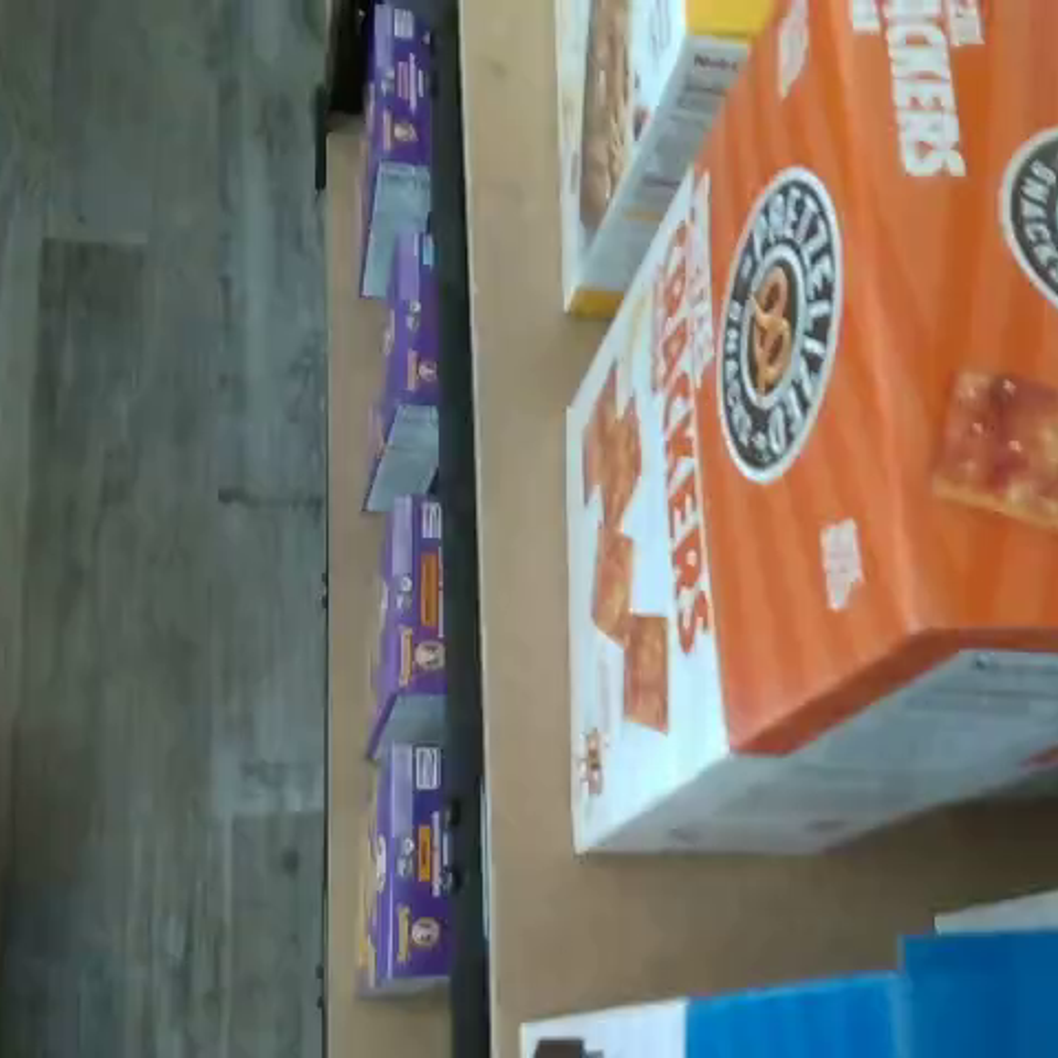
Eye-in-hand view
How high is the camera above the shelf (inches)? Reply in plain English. The camera is at 14.7 inches.
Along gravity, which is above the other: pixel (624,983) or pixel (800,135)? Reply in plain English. It's pixel (800,135).
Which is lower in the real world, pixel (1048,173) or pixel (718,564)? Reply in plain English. Pixel (718,564) is lower.
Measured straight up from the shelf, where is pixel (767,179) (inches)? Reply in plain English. Its height is 6.9 inches.
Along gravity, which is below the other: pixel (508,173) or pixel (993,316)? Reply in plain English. Pixel (508,173) is lower.
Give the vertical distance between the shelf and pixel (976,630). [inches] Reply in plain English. It's 8.3 inches up.
